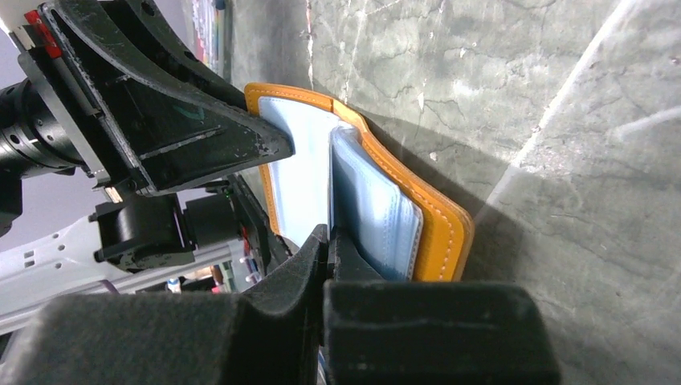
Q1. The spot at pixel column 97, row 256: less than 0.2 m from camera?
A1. No

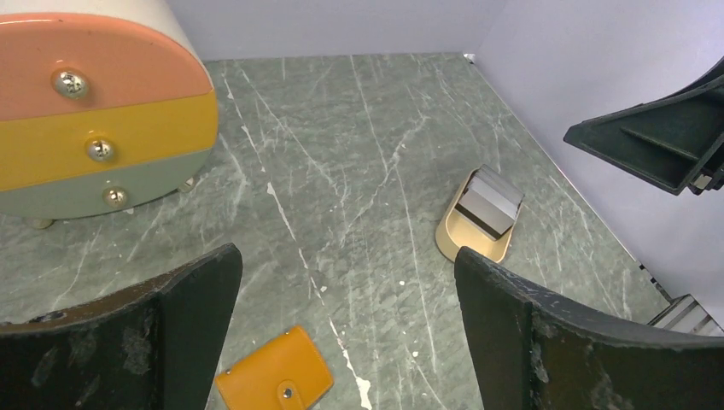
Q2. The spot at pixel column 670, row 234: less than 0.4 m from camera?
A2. No

